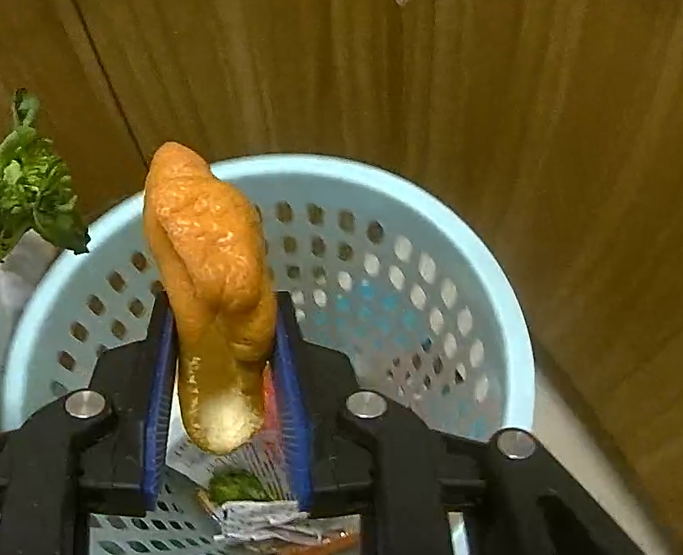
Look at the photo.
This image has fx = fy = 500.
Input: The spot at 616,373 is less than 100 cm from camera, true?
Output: Yes.
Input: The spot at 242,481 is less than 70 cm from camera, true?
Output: Yes.
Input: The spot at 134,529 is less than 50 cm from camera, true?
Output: Yes.
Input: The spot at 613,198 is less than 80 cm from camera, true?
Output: Yes.
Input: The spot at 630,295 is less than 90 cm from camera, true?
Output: Yes.
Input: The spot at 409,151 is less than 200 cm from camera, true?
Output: Yes.
